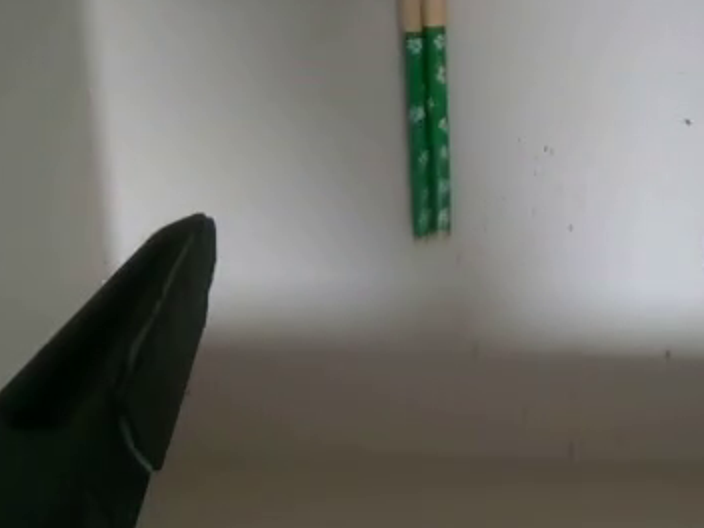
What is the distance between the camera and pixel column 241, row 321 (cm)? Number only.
26.6
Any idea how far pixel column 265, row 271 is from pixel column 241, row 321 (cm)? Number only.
2.5
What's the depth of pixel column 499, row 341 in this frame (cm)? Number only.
26.3
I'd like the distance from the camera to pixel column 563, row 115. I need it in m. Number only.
0.224
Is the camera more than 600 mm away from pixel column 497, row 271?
No.
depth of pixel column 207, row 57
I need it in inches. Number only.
8.9
